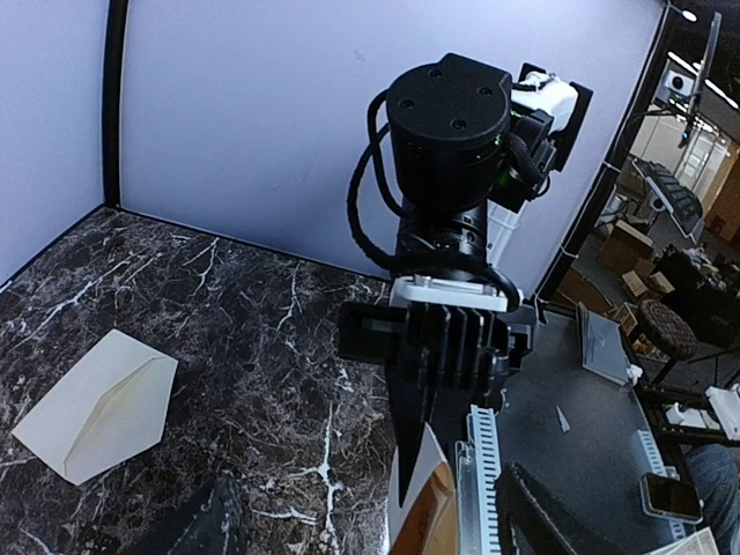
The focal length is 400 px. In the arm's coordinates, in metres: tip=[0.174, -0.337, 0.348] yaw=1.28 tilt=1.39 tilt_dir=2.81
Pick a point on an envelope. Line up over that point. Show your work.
Envelope: pixel (101, 415)
Spot straight below the gripper: below the picture
Gap right in the picture: about -0.245 m
Gap up in the picture: about 0.180 m
Picture right, in the arm's axes = (cos(yaw), sin(yaw)) = (cos(1.28), sin(1.28)) = (0.287, 0.958)
Picture up, in the arm's axes = (-sin(yaw), cos(yaw)) = (-0.958, 0.287)
Move = gap right * picture right + gap up * picture up = -0.245 * (0.287, 0.958) + 0.180 * (-0.958, 0.287) = (-0.243, -0.183) m
Goal = tip + move = (0.174, -0.337) + (-0.243, -0.183) = (-0.069, -0.520) m
Distance to move = sqrt((-0.243)^2 + (-0.183)^2) = 0.304 m
Lined up before the move (within 0.02 m)? 0.304 >= 0.02, so no
